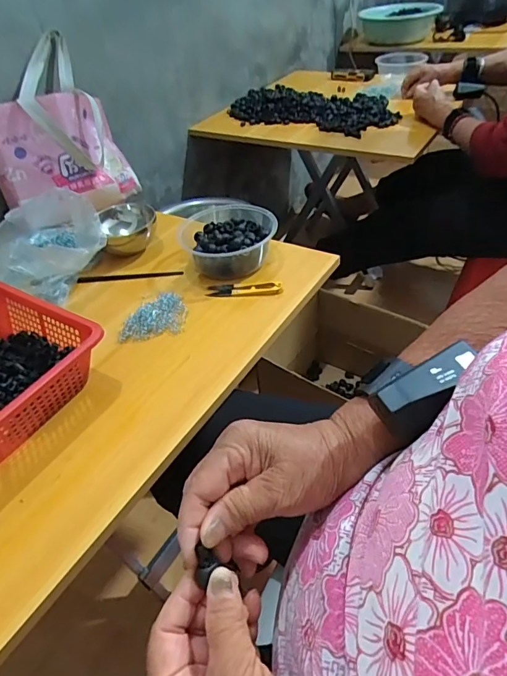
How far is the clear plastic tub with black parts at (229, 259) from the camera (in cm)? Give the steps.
Opposite edges: (179, 233), (275, 233)
Real size ~ 14.3 cm
Size in pixels = 275 - 179 = 96 px
Focal length ~ 440 px
Depth = focal length * real size / size in pixels = 440 * 14.3 / 96 = 65.5 cm
